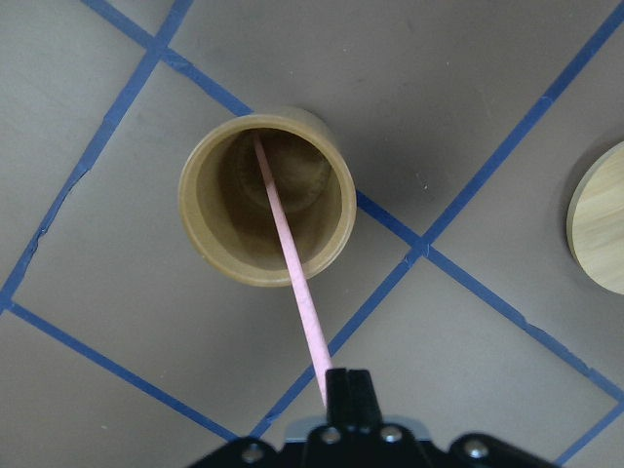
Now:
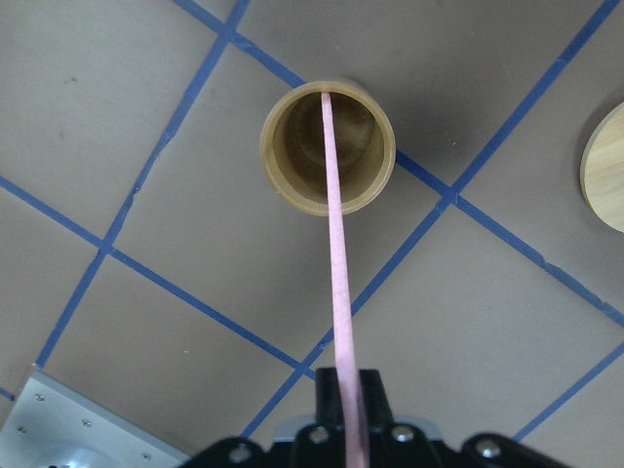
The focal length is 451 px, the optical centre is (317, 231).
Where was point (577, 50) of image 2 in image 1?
[565, 86]
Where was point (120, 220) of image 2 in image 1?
[22, 269]
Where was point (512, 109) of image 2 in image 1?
[491, 151]
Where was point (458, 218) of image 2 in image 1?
[430, 272]
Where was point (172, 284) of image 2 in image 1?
[86, 346]
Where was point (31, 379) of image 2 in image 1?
out of view
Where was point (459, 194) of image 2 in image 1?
[431, 245]
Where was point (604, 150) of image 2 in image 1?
[593, 200]
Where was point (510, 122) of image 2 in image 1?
[489, 165]
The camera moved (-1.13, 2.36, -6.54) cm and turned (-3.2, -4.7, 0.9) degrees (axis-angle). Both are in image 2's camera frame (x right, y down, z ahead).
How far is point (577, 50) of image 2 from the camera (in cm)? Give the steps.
In image 1: (565, 86)
Lens distortion: small
With the camera's turn undone = (565, 86) rotated by (3.2, 4.7, -0.9) degrees = (619, 45)
Shift in x = 619 - 577 = 42 px
Pixels from centre = 619 - 317 = 302 px
Depth = (focal length * move right - pixels from centre * move ahead) / shift = (451 * (-1.13) - 302 * (-6.54)) / 42 = (-509.63 - (-1975.08)) / 42 = 1465.45 / 42 = 34.9 cm
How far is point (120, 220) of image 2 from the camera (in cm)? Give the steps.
In image 1: (22, 269)
Lens distortion: small
With the camera's turn undone = (22, 269) rotated by (3.2, 4.7, -0.9) degrees = (73, 247)
Shift in x = 73 - 120 = -47 px
Pixels from centre = 73 - 317 = -244 px
Depth = (focal length * move right - pixels from centre * move ahead) / shift = (451 * (-1.13) - (-244) * (-6.54)) / (-47) = (-509.63 - 1595.76) / (-47) = -2105.39 / (-47) = 44.8 cm
